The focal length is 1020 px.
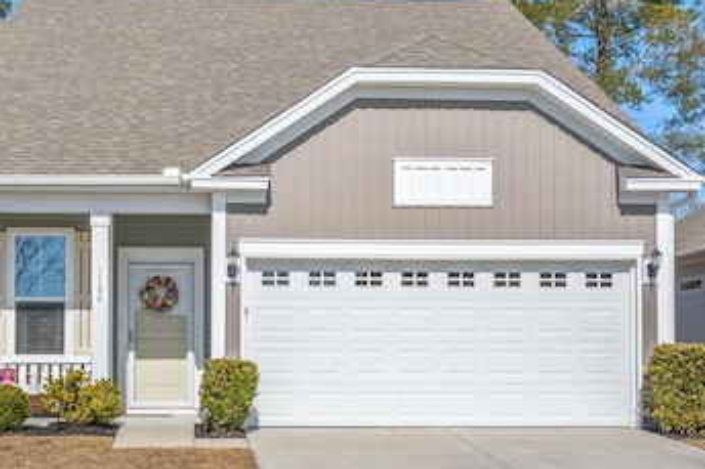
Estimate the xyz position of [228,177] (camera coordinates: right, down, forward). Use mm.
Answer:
(-1613, -745, 13156)

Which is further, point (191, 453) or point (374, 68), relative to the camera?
point (374, 68)

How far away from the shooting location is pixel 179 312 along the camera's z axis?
587 inches

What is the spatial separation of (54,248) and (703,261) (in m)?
13.9

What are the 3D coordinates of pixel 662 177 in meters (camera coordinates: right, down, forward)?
(4.07, -0.74, 13.89)

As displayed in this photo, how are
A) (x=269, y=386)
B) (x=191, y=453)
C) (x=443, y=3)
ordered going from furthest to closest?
(x=443, y=3) → (x=269, y=386) → (x=191, y=453)

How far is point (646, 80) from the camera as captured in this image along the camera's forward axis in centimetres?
3335

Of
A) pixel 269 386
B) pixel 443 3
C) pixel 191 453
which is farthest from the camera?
pixel 443 3

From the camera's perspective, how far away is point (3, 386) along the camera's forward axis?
12.6 metres

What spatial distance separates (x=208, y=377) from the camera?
1243 cm

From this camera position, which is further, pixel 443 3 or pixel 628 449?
pixel 443 3

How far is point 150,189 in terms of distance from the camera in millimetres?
13628

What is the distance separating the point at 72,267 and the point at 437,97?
5.66 m

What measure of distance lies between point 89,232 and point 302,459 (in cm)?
544

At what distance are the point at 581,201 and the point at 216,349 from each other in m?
5.26

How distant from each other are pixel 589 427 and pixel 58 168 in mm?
7895

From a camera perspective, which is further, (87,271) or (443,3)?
(443,3)

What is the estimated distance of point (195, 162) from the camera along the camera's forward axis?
14.1m

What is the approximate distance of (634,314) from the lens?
548 inches

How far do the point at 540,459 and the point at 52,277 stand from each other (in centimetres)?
730

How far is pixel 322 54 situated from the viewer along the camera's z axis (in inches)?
694

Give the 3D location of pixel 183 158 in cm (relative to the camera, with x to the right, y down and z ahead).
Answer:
(-238, -107, 1419)

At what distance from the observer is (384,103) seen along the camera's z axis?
13.7m
